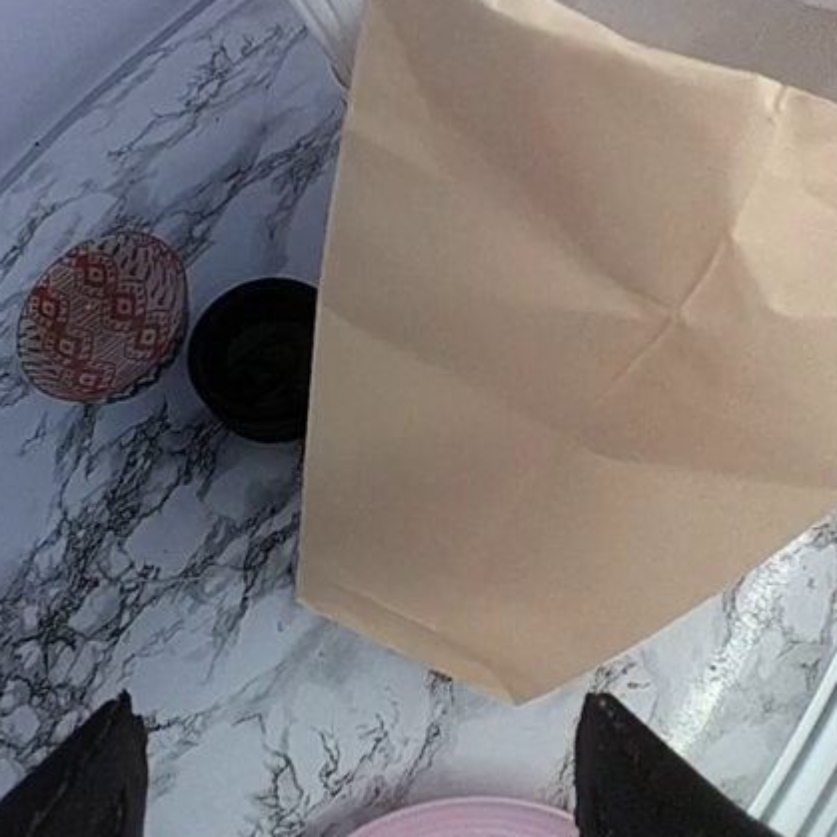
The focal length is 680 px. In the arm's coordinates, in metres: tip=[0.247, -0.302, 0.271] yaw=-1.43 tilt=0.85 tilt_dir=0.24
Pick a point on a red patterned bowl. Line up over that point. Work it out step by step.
Red patterned bowl: at (106, 312)
Going straight down, the gripper lands at: (418, 688)
Gap right in the picture ≈ -0.199 m
Gap up in the picture ≈ 0.235 m
Picture right, in the arm's axes = (cos(yaw), sin(yaw)) = (cos(-1.43), sin(-1.43)) = (0.140, -0.990)
Picture up, in the arm's axes = (-sin(yaw), cos(yaw)) = (0.990, 0.140)
Move = gap right * picture right + gap up * picture up = -0.199 * (0.140, -0.990) + 0.235 * (0.990, 0.140) = (0.205, 0.230) m
Goal = tip + move = (0.247, -0.302) + (0.205, 0.230) = (0.452, -0.072) m
Length of the move = sqrt(0.205^2 + 0.230^2) = 0.308 m
Lined up before moving (within 0.02 m)? 0.308 >= 0.02, so no
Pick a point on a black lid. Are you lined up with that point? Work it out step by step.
Black lid: at (252, 338)
Going straight down, the gripper lands at: (418, 688)
Gap right in the picture ≈ -0.087 m
Gap up in the picture ≈ 0.195 m
Picture right, in the arm's axes = (cos(yaw), sin(yaw)) = (cos(-1.43), sin(-1.43)) = (0.140, -0.990)
Picture up, in the arm's axes = (-sin(yaw), cos(yaw)) = (0.990, 0.140)
Move = gap right * picture right + gap up * picture up = -0.087 * (0.140, -0.990) + 0.195 * (0.990, 0.140) = (0.181, 0.113) m
Goal = tip + move = (0.247, -0.302) + (0.181, 0.113) = (0.428, -0.189) m
Length of the move = sqrt(0.181^2 + 0.113^2) = 0.213 m
Lined up (within 0.02 m)? 0.213 >= 0.02, so no
